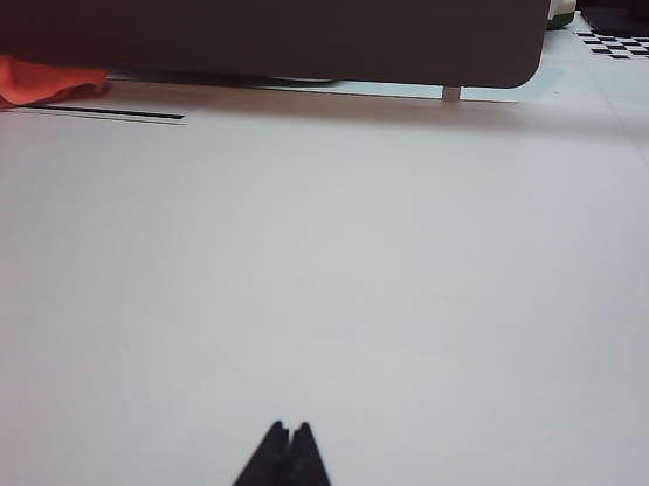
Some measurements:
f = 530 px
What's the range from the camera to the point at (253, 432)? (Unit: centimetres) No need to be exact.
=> 27 cm
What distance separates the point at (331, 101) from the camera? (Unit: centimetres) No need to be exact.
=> 70 cm
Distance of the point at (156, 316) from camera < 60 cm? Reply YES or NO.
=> YES
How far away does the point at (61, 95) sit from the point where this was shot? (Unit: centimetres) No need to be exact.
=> 72 cm
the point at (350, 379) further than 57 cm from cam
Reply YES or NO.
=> NO
